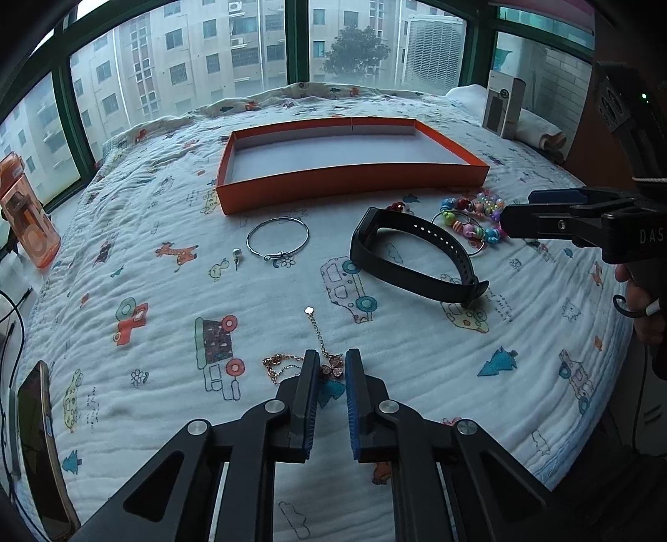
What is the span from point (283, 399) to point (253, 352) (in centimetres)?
6.3

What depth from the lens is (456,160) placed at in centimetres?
29.8

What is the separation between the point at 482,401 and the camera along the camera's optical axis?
11.3 centimetres

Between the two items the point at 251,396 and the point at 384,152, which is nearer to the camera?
the point at 251,396

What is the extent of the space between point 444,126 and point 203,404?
625 millimetres

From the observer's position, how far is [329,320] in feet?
0.493

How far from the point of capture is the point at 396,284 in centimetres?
15.7

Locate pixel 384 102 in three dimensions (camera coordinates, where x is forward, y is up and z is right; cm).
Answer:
(53.0, 49.1, 13.2)

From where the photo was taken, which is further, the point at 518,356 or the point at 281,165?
the point at 281,165

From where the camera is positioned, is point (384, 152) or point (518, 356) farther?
point (384, 152)

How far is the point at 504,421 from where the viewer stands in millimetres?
103

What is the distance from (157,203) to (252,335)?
0.781 ft

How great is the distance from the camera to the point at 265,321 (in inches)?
5.90

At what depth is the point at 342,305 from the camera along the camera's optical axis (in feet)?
0.516

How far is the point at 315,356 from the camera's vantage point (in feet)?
0.370

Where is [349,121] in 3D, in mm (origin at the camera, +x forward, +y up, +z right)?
(344, 267, 24)

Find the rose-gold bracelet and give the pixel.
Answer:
(331,367)

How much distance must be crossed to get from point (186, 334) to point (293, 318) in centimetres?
7.1
